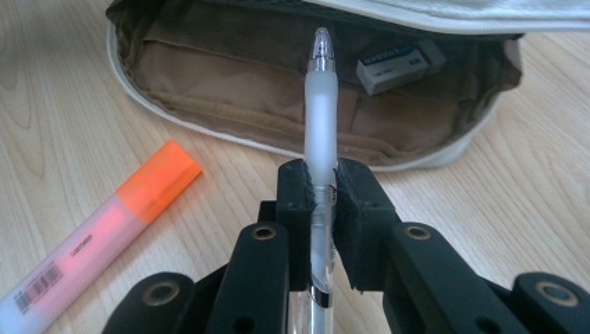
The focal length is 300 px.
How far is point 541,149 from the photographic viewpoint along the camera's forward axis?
5.98 inches

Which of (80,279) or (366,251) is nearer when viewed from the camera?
(366,251)

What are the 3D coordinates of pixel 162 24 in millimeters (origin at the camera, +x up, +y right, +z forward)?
(90, -84, 190)

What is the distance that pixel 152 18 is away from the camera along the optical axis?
19.2 cm

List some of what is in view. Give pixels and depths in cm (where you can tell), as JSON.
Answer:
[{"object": "frosted clear pen", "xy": [320, 98]}, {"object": "highlighter", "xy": [105, 230], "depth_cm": 14.7}, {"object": "white eraser", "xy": [400, 66], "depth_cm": 14.8}]

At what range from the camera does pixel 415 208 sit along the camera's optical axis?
0.489 ft

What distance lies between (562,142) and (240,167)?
0.547ft

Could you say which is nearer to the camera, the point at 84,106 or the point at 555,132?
the point at 555,132

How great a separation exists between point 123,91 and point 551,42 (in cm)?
25.9

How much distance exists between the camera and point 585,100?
0.158 meters

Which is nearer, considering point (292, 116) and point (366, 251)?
point (366, 251)

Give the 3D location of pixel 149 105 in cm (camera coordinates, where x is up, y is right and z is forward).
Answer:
(3.5, -8.2, 17.0)

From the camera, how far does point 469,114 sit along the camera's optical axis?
14.5 centimetres

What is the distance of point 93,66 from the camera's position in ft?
0.667

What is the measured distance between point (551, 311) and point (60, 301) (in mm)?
185

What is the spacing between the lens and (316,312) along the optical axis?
84mm

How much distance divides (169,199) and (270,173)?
0.055 metres

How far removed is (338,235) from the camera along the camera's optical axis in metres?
0.086
